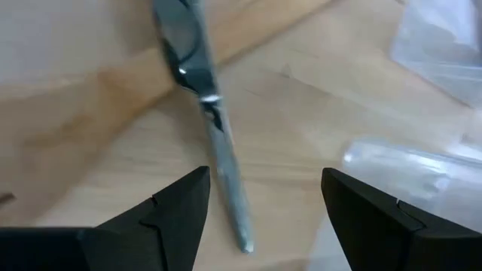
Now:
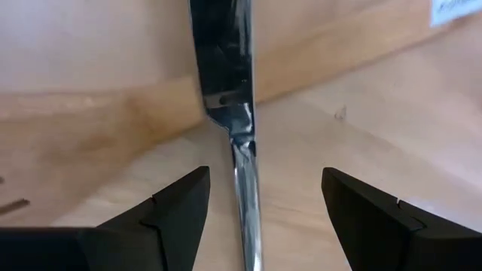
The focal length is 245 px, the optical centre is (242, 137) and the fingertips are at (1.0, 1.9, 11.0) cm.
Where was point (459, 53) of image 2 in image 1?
[359, 12]
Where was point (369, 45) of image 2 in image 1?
[291, 7]
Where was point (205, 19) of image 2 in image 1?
out of view
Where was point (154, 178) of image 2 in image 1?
[137, 153]
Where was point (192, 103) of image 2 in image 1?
[160, 73]
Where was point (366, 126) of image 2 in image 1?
[308, 79]
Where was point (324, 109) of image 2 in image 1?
[272, 68]
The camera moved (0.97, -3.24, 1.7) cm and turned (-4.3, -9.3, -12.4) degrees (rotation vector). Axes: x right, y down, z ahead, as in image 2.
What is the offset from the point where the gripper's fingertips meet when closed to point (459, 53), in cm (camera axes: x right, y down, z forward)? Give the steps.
In image 1: (359, 12)
Lens distortion: small
Corrected for the turn = (359, 12) rotated by (4.3, 9.3, 12.4) degrees = (450, 10)
Parallax in y = 10 − 53 = -43 px
Pixels from centre = 10 − 137 = -127 px
Depth = (focal length × move down − pixels from centre × move ahead) ÷ parallax = (245 × (-3.24) − (-127) × 1.7) ÷ (-43) = (-793.8 − (-215.9)) ÷ (-43) = -577.9 ÷ (-43) = 13.4 cm
Right of the camera ≈ 12.1 cm
Down from the camera ≈ -4.6 cm
From the fingertips = (right, down, depth) − fingertips = (12.1, -4.6, 13.4) − (1.0, 1.9, 11.0) = (11.1, -6.5, 2.4) cm
Between the fingers? no
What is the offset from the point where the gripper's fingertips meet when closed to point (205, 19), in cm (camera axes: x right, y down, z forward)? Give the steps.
In image 1: out of view, so can't triangulate
Estimated depth ≈ 9.2 cm
Right of the camera = (x − centre x) × depth ÷ focal length = (205 − 242) × 9.2 ÷ 245 = -1.4 cm
Down from the camera = (y − centre y) × depth ÷ focal length = (19 − 137) × 9.2 ÷ 245 = -4.4 cm
From the fingertips = (right, down, depth) − fingertips = (-1.4, -4.4, 9.2) − (1.0, 1.9, 11.0) = (-2.4, -6.3, -1.8) cm
Between the fingers? no
